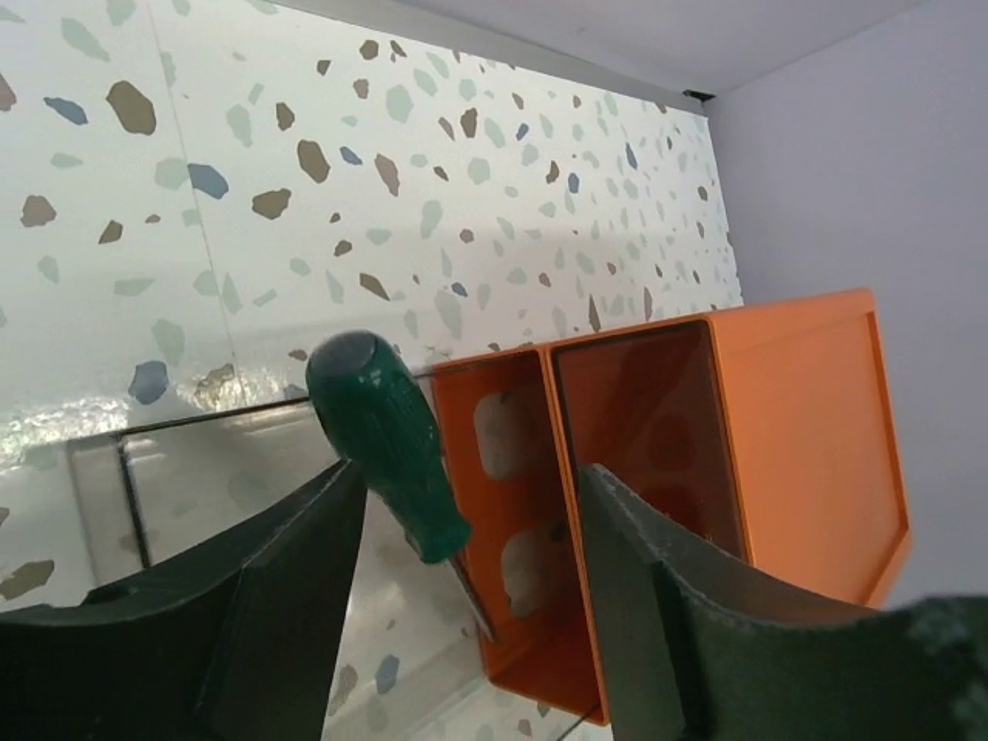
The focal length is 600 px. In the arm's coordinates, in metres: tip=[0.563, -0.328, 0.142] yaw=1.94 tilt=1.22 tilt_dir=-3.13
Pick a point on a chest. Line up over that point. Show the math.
Chest: at (803, 433)
Going straight down, the gripper lands at: (261, 490)
Error right in the picture ≈ 0.169 m
Error up in the picture ≈ 0.026 m
Picture right, in the arm's axes = (cos(yaw), sin(yaw)) = (cos(1.94), sin(1.94)) = (-0.361, 0.933)
Picture up, in the arm's axes = (-sin(yaw), cos(yaw)) = (-0.933, -0.361)
Move = error right * picture right + error up * picture up = 0.169 * (-0.361, 0.933) + 0.026 * (-0.933, -0.361) = (-0.085, 0.148) m
New position = tip + move = (0.563, -0.328) + (-0.085, 0.148) = (0.478, -0.180) m
Length of the move = sqrt((-0.085)^2 + 0.148^2) = 0.171 m
Lined up before the move (within 0.02 m)? 0.171 >= 0.02, so no
